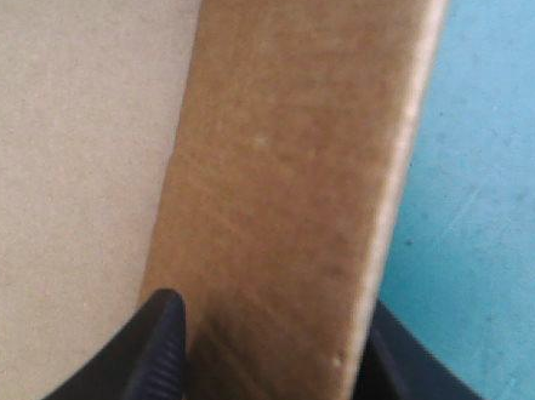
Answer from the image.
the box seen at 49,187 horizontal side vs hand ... Left.
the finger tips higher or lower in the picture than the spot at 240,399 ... Higher.
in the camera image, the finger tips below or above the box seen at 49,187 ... Below.
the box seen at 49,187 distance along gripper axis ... 0.08 meters.
